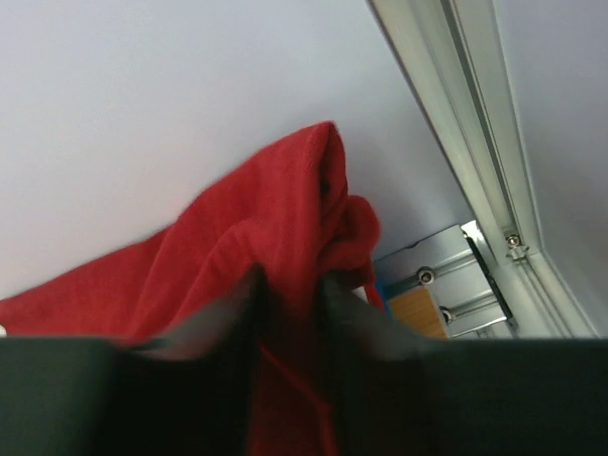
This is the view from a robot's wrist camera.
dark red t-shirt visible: True.
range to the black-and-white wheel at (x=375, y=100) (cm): Not in frame.
